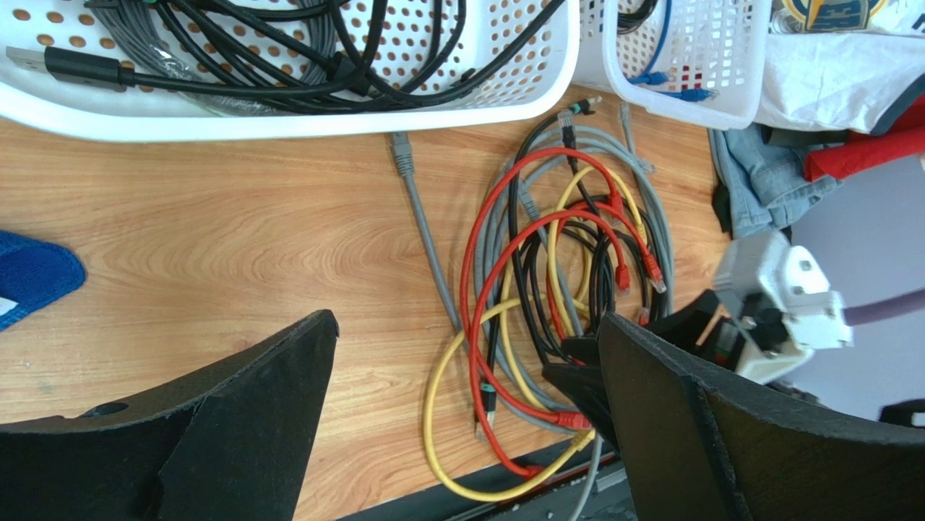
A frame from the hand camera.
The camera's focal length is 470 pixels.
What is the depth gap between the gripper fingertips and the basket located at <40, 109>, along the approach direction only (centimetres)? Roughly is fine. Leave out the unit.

6

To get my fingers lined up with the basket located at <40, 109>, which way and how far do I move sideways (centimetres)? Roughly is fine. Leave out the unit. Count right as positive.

-15

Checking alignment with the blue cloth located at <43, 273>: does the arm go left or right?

left

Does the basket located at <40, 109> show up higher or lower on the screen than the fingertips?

higher

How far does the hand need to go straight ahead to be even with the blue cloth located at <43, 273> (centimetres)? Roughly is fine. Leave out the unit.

5

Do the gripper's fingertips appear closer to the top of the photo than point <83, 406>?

yes

